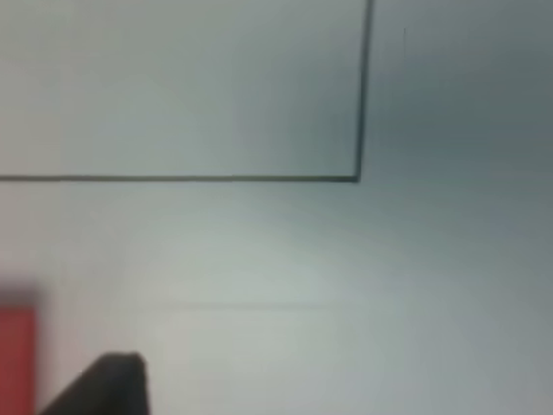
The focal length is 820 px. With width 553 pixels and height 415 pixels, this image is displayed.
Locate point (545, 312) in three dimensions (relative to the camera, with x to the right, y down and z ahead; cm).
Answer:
(9.5, 3.7, 28.6)

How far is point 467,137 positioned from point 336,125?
4.6 cm

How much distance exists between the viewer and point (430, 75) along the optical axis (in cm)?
28.0

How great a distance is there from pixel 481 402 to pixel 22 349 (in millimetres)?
161

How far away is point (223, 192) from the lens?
0.954 ft

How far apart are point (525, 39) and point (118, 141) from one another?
146 mm

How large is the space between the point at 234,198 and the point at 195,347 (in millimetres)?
56

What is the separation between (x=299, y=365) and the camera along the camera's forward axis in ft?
0.969

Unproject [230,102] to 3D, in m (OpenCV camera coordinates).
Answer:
(-0.016, -0.037, 0.287)

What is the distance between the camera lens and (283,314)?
11.57 inches

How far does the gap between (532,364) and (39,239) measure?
7.09 inches

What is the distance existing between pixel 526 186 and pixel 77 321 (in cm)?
16.7

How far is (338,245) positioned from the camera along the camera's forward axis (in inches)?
11.39

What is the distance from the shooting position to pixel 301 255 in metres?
0.291

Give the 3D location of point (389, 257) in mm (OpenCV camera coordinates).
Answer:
(40, 18, 288)

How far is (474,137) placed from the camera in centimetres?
28.1

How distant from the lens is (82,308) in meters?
0.300

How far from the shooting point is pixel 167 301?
0.973 ft
